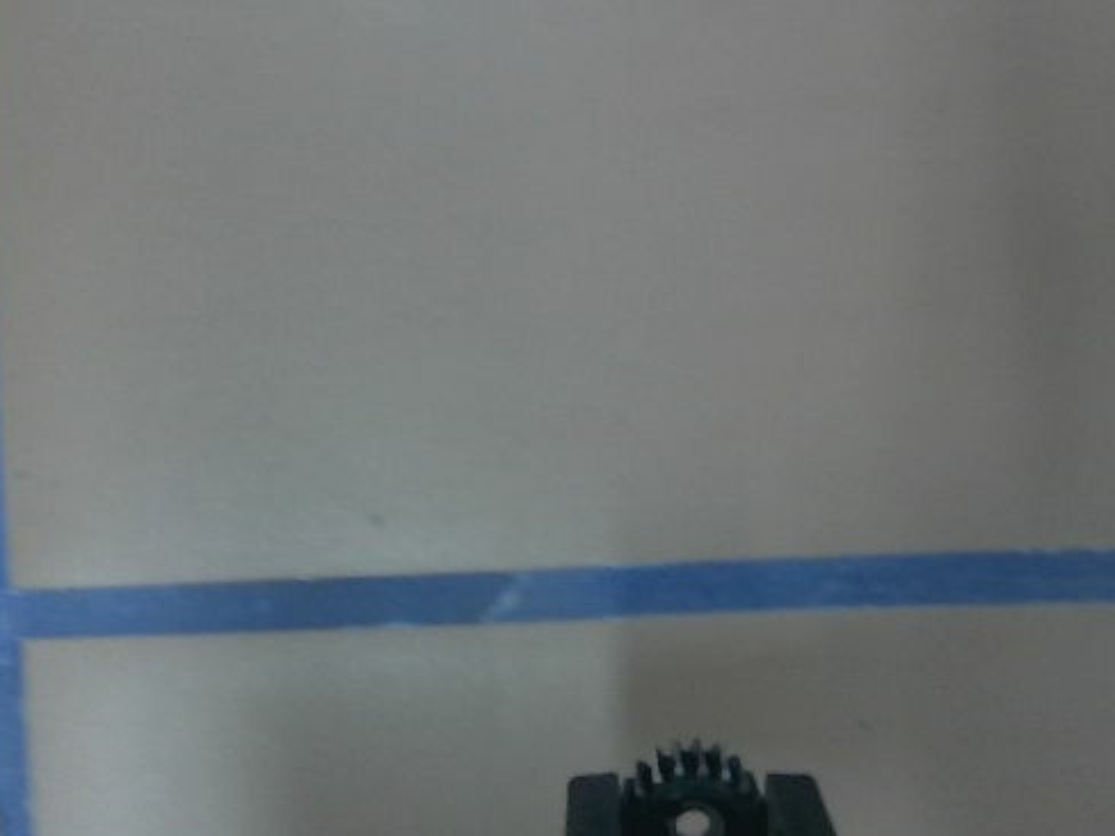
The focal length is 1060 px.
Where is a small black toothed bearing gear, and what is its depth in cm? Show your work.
Position in the image: (691, 809)
Opposite edges: (624, 824), (764, 824)
Apparent size = 764 - 624 = 140 px
Real size: about 1.9 cm
Depth = focal length * real size / apparent size = 1060 * 1.9 / 140 = 14.4 cm
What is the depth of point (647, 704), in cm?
20.4
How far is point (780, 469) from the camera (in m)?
0.202
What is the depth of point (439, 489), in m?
0.206
